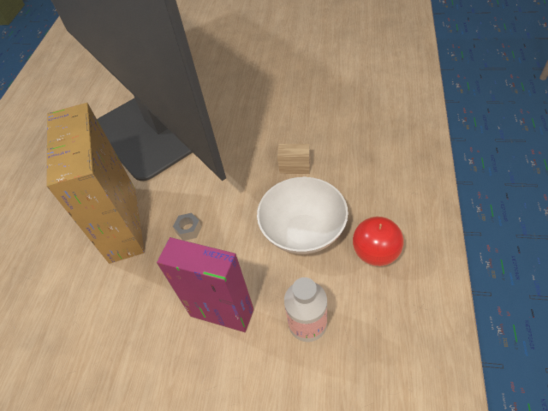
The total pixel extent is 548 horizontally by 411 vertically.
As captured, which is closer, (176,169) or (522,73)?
(176,169)

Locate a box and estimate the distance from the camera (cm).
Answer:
(207, 282), 53.7 cm

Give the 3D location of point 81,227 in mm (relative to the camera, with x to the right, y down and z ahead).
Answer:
(-277, 32, 651)

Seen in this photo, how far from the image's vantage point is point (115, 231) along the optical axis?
2.231 ft

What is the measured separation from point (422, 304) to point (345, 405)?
181 millimetres

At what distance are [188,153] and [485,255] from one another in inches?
46.79

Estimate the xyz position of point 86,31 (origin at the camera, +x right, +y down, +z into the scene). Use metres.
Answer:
(-0.340, -0.317, 0.820)

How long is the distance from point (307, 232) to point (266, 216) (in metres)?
0.072

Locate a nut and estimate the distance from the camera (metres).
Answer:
(186, 221), 0.762 metres

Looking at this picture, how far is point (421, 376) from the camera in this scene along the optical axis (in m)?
0.590

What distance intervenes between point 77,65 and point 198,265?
30.69 inches

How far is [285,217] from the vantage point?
753mm

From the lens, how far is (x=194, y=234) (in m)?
0.742

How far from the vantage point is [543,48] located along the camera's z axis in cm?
220.1

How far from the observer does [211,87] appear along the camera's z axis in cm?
97.8

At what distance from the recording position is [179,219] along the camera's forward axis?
0.752 meters

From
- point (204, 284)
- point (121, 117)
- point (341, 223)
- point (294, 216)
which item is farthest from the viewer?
point (121, 117)

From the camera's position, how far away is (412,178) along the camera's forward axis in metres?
0.782

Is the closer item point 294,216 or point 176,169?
point 294,216
